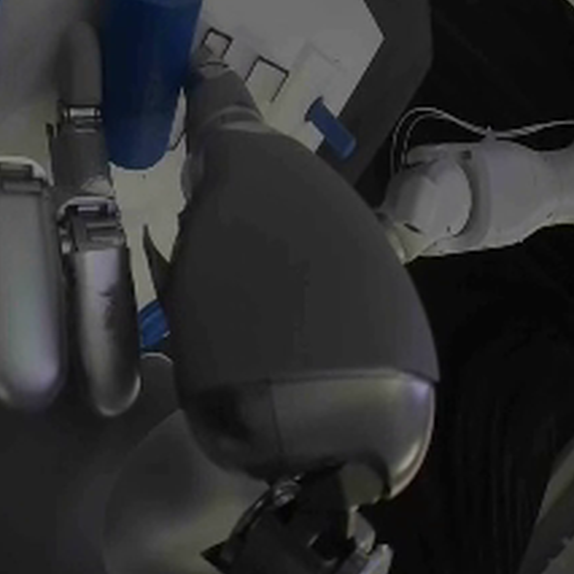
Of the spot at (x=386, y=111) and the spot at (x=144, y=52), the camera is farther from the spot at (x=386, y=111).
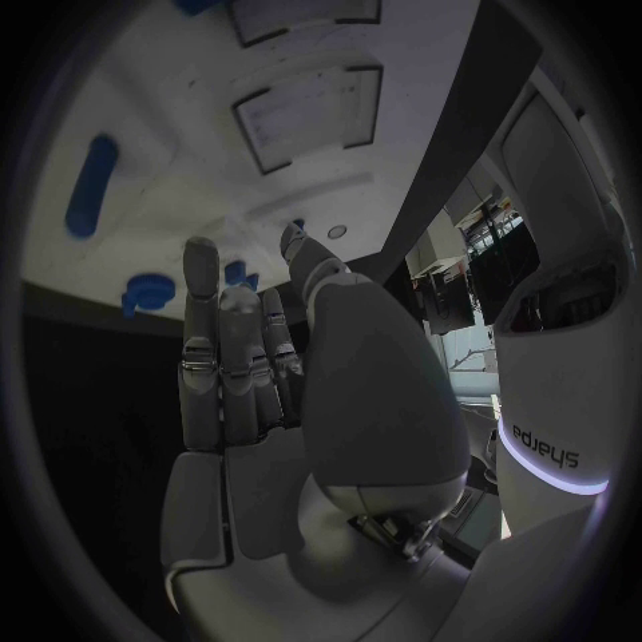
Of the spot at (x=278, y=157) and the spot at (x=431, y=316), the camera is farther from the spot at (x=431, y=316).
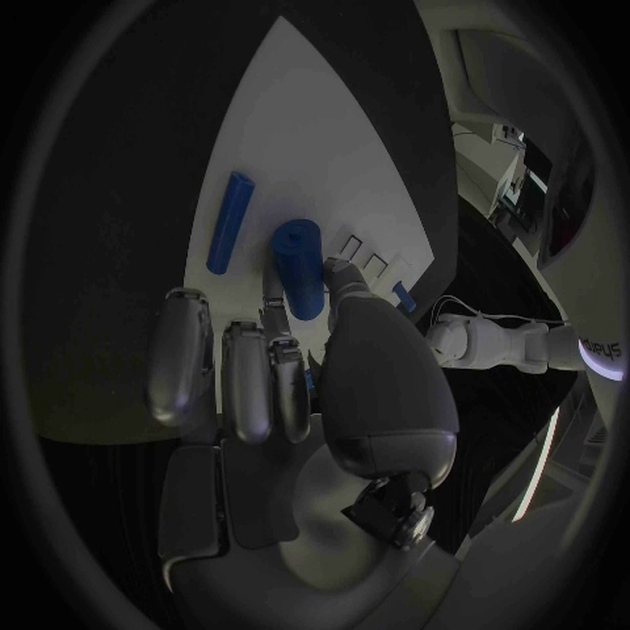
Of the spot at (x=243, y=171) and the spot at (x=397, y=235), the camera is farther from the spot at (x=397, y=235).
